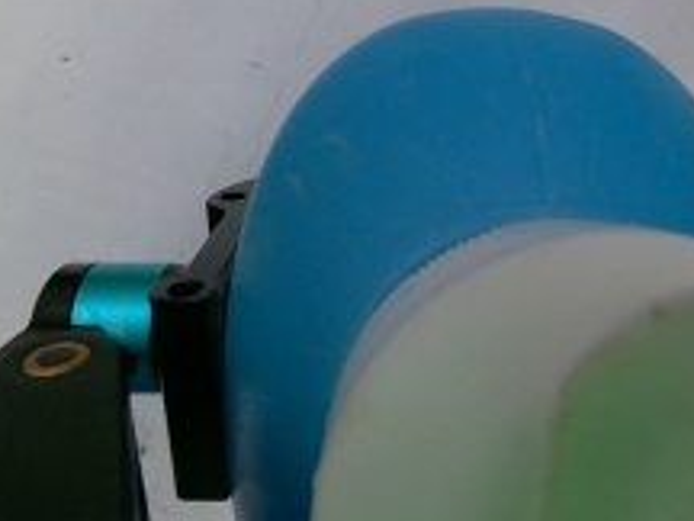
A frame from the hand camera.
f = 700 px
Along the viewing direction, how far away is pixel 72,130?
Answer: Looks like 27.2 cm.
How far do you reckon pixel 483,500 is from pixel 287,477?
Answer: Roughly 3.6 cm in a straight line.
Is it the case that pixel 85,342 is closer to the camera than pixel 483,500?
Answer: no
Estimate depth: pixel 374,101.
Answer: Looks like 9.6 cm.
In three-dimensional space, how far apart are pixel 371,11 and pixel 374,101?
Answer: ~18.4 cm
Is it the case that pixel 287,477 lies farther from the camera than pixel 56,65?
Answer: no
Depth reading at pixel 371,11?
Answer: It's 26.5 cm away.
